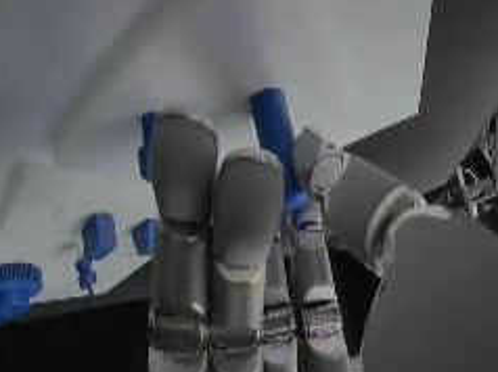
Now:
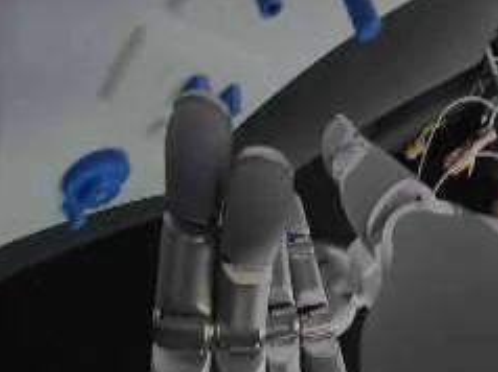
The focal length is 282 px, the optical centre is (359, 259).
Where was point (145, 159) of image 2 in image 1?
[57, 275]
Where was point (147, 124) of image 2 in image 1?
[53, 245]
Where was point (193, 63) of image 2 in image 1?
[94, 200]
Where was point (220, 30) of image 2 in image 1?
[119, 170]
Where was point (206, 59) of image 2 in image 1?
[109, 196]
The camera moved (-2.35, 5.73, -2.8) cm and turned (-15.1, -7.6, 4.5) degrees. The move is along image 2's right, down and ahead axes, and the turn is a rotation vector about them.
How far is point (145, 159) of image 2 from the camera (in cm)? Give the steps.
Same point in image 1: (57, 275)
Lens distortion: too large to triangulate
Estimated depth ≈ 21.9 cm
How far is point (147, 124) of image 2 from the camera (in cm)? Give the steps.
Same point in image 1: (53, 245)
Lens distortion: too large to triangulate
Estimated depth ≈ 17.5 cm
